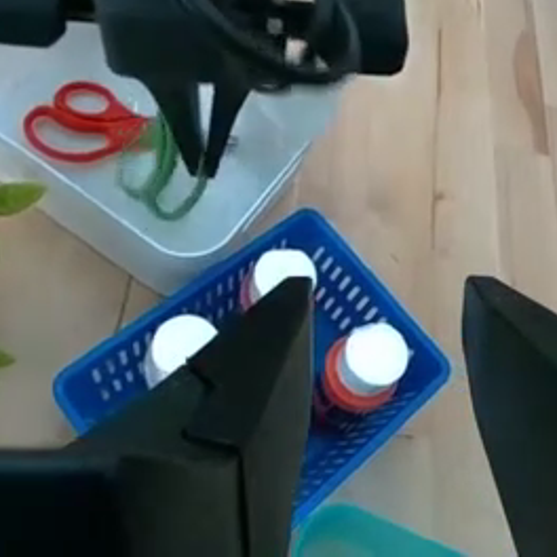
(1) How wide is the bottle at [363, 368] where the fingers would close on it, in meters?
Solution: 0.033
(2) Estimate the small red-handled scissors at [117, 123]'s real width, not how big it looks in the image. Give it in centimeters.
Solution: 5.9
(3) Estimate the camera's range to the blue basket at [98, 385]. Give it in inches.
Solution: 12.0
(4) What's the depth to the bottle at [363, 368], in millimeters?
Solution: 281
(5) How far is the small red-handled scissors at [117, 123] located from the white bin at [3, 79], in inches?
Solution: 2.8
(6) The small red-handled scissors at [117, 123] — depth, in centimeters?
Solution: 40.5
